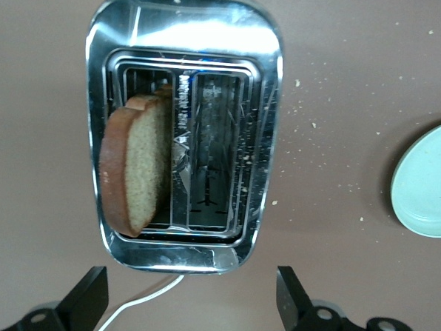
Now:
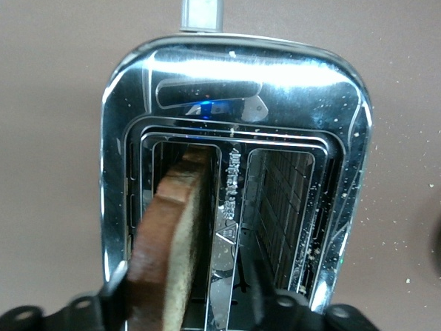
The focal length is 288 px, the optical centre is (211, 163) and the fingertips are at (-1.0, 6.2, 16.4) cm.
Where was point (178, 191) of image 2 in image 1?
[139, 103]
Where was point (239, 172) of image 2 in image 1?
[188, 90]
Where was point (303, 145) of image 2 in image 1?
[233, 70]
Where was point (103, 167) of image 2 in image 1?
[89, 89]
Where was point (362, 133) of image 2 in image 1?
[275, 59]
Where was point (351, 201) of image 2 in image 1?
[272, 113]
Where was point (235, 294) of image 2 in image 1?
[199, 206]
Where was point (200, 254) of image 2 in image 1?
[166, 163]
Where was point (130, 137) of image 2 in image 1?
[108, 65]
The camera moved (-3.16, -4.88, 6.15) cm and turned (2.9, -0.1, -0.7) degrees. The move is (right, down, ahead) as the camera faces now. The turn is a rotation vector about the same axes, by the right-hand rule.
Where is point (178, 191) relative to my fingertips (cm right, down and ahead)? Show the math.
Same point in image 1: (139, 103)
Lens distortion: small
With the camera's turn undone = (139, 103) rotated by (-2.9, 0.1, 0.7) degrees = (141, 117)
Disparity in y = 117 - 191 = -74 px
Pixels from centre = 117 - 163 = -46 px
Depth = (focal length * move down - pixels from centre * move ahead) / disparity = (288 * (-4.88) - (-46) * 6.15) / (-74) = (-1405.44 - (-282.9)) / (-74) = -1122.54 / (-74) = 15.2 cm
Right of the camera = (x - centre x) * depth / focal length = (178 - 211) * 15.2 / 288 = -1.7 cm
Down from the camera = (y - centre y) * depth / focal length = (191 - 163) * 15.2 / 288 = 1.5 cm
Offset = (right, down, depth) - fingertips = (-1.7, 1.5, 15.2) - (-1.0, 6.2, 16.4) = (-0.7, -4.7, -1.2) cm
Would closing now pinch that exact spot? no
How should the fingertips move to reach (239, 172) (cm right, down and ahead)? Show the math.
Same point in image 1: (188, 90)
Lens distortion: small
With the camera's turn undone = (188, 90) rotated by (-2.9, 0.1, 0.7) degrees = (190, 105)
Disparity in y = 105 - 172 = -67 px
Pixels from centre = 105 - 163 = -58 px
Depth = (focal length * move down - pixels from centre * move ahead) / disparity = (288 * (-4.88) - (-58) * 6.15) / (-67) = (-1405.44 - (-356.7)) / (-67) = -1048.74 / (-67) = 15.7 cm
Right of the camera = (x - centre x) * depth / focal length = (239 - 211) * 15.7 / 288 = 1.5 cm
Down from the camera = (y - centre y) * depth / focal length = (172 - 163) * 15.7 / 288 = 0.5 cm
Offset = (right, down, depth) - fingertips = (1.5, 0.5, 15.7) - (-1.0, 6.2, 16.4) = (2.5, -5.7, -0.7) cm
Would closing now pinch that exact spot? no
